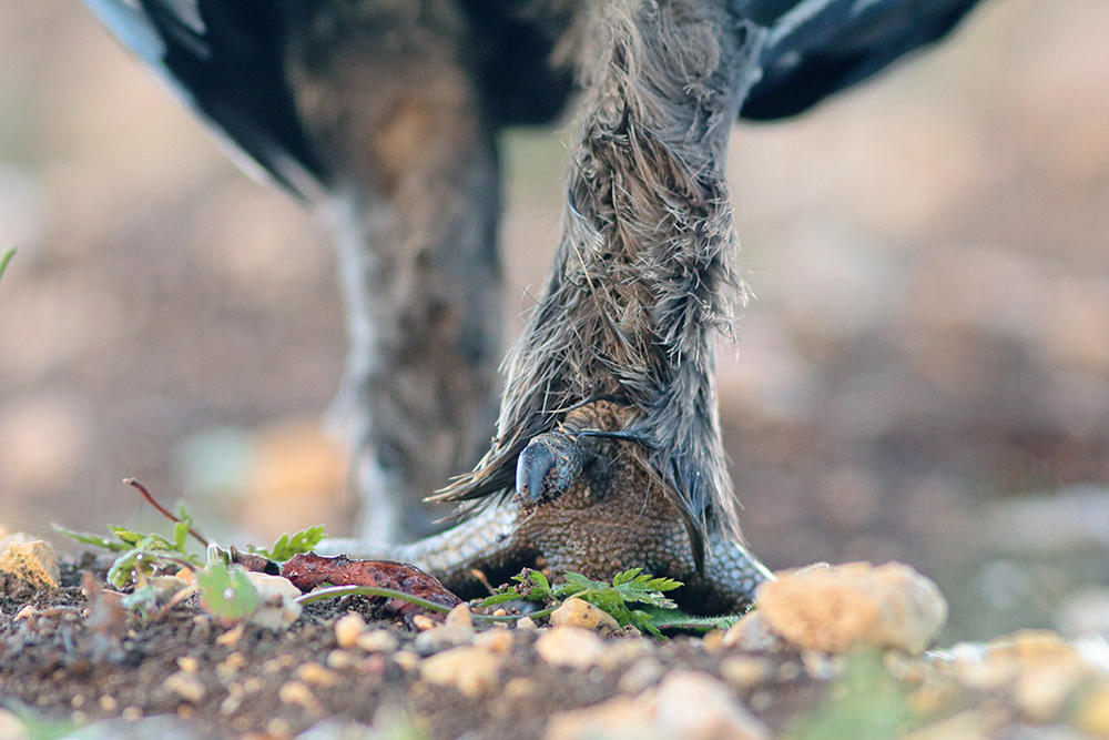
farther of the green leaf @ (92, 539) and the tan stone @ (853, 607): The green leaf.
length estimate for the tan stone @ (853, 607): 1.8 in.
